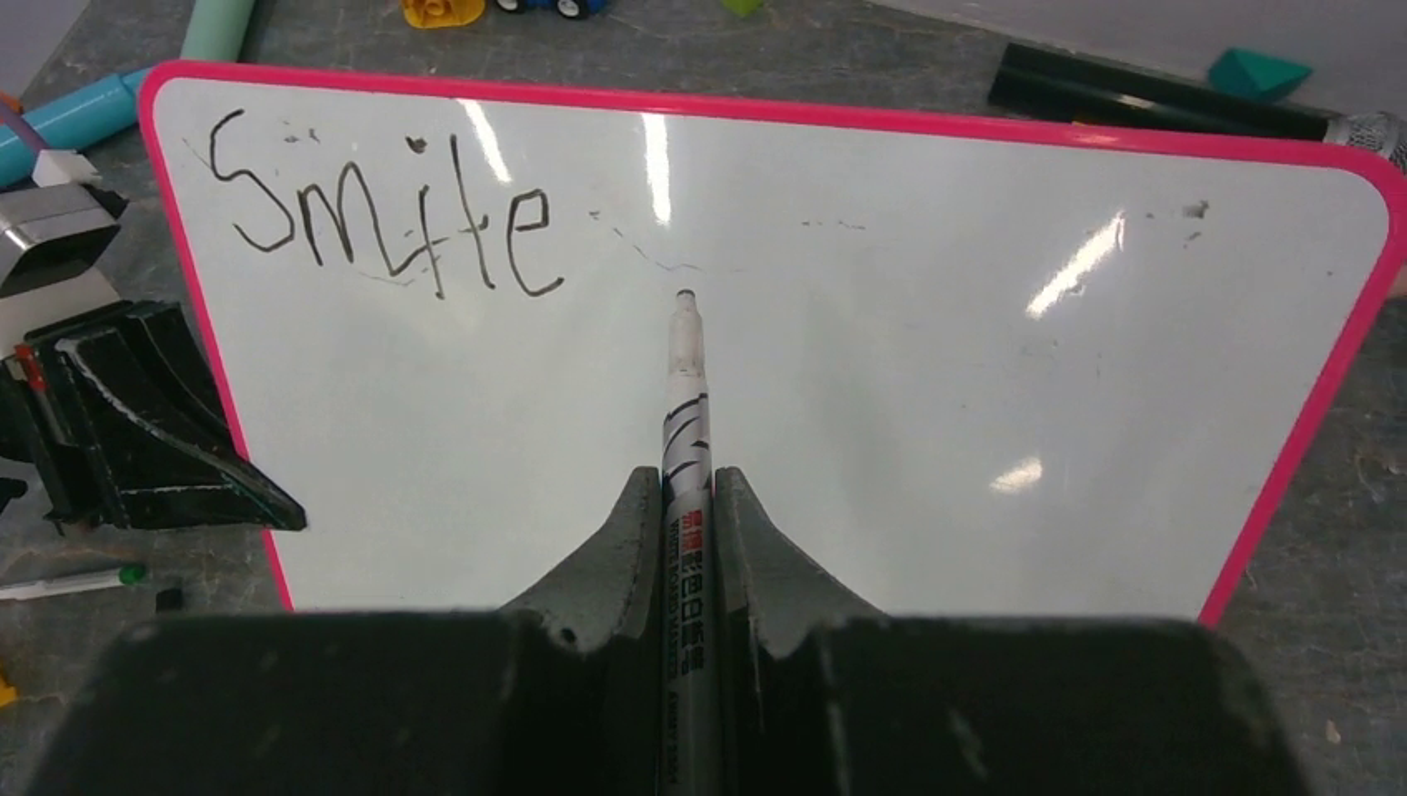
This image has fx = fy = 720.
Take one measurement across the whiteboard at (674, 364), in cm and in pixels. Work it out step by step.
Real size ≈ 41.7 cm
Edges: (203, 332), (1324, 409)
Size in pixels = √((1324 - 203)² + (409 - 332)²) = 1124 px
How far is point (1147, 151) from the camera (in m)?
0.197
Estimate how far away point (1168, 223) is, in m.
0.204
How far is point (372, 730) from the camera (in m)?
0.030
